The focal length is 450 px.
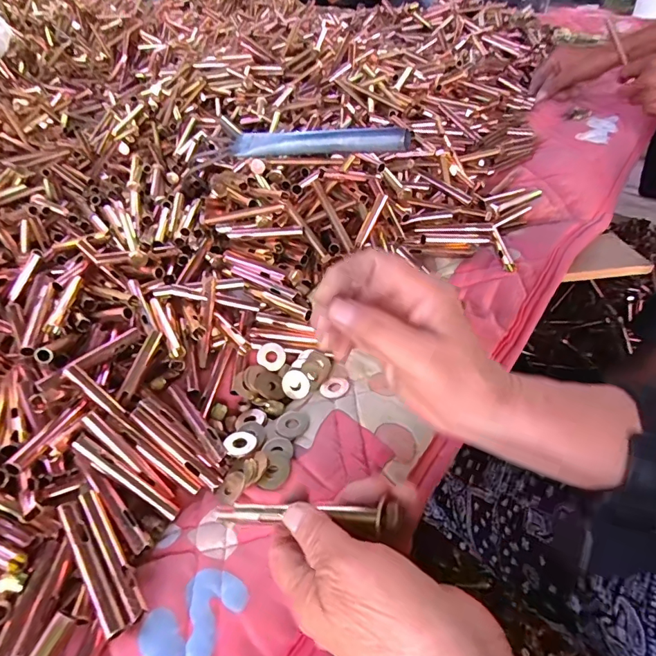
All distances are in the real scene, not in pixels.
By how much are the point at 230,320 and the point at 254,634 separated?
0.841 ft

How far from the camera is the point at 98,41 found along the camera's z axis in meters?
1.089

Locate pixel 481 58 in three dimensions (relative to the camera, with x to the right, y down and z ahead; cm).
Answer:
(27.2, -47.7, 79.2)

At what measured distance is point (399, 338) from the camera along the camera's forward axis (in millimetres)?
224

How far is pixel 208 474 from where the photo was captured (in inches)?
12.42

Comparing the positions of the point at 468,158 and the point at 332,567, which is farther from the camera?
the point at 468,158

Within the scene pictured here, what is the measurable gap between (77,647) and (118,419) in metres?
0.134

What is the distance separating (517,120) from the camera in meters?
0.736

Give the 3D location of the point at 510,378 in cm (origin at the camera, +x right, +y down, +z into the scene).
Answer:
(9.8, 2.7, 24.1)

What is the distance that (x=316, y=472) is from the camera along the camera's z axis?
1.027 feet

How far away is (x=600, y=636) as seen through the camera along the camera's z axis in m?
0.386

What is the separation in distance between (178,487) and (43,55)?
1191 mm

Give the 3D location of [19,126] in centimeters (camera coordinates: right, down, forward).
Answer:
(-53.2, -34.8, 77.4)

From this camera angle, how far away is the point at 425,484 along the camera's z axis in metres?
0.316

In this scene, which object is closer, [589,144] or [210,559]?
[210,559]

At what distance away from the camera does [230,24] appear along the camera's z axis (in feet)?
3.732

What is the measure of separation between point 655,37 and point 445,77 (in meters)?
0.399

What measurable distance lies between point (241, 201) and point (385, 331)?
0.331 m

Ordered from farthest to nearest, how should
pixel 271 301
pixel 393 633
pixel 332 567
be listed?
pixel 271 301 > pixel 332 567 > pixel 393 633

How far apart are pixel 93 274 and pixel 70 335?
10.1 cm

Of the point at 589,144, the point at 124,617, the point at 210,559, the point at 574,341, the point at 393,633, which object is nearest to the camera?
the point at 393,633

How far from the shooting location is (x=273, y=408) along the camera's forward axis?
0.363m
